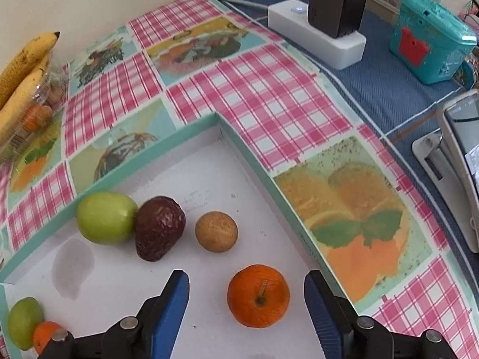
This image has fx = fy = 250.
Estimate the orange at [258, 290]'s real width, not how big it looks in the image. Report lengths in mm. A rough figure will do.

34 millimeters.

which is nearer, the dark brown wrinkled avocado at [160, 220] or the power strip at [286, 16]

The dark brown wrinkled avocado.

